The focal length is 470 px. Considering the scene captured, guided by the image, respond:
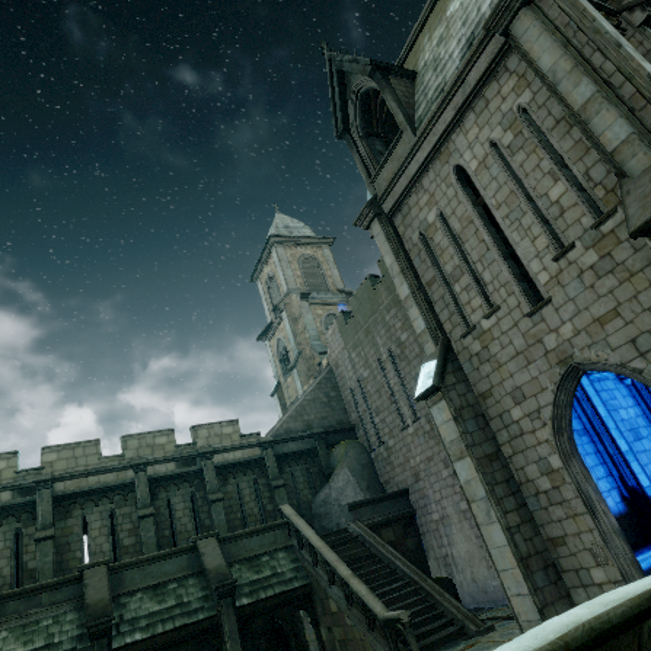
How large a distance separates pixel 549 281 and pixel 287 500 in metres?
15.0

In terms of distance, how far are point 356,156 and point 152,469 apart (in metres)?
15.1

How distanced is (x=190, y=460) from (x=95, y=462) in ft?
12.5

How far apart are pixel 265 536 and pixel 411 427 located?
7644mm

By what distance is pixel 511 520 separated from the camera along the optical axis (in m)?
10.9

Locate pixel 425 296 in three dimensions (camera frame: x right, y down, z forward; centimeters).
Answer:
(299, -85, 1406)

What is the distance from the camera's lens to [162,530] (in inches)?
733

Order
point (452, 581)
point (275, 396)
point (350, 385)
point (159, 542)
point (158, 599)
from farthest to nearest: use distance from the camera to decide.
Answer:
point (275, 396) > point (350, 385) > point (159, 542) > point (452, 581) > point (158, 599)

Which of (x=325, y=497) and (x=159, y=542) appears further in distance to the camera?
(x=325, y=497)

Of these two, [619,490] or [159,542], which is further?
[159,542]

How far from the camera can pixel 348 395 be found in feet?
81.9

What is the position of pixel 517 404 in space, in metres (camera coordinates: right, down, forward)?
(4.69, 1.95, 11.50)

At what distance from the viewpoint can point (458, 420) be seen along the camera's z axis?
1186 cm

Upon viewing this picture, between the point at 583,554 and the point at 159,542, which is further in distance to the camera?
the point at 159,542

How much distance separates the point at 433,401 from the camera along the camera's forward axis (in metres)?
12.6

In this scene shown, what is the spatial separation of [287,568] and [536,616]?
868cm

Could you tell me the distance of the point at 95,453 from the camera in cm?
1897

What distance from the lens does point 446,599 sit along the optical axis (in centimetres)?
1410

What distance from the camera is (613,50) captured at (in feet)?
30.0

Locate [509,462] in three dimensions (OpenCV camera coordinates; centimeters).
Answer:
(460, 346, 1177)

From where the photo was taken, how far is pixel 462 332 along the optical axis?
1299cm

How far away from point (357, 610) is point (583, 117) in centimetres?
1374

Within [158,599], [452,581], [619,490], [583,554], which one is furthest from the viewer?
[452,581]
